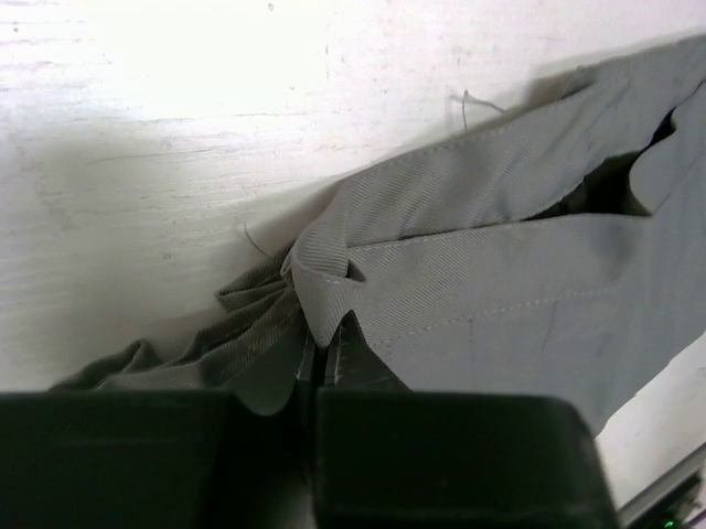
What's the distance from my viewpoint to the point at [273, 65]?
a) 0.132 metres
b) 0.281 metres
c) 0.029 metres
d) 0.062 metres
a

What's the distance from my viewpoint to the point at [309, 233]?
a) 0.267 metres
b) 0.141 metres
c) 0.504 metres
b

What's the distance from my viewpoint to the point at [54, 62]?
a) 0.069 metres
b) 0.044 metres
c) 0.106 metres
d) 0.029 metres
c

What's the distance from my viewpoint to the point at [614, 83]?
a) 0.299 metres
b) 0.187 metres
b

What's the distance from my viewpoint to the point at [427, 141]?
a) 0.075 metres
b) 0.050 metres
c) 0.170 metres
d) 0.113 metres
c

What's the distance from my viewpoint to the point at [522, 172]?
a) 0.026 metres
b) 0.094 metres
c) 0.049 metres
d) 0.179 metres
d

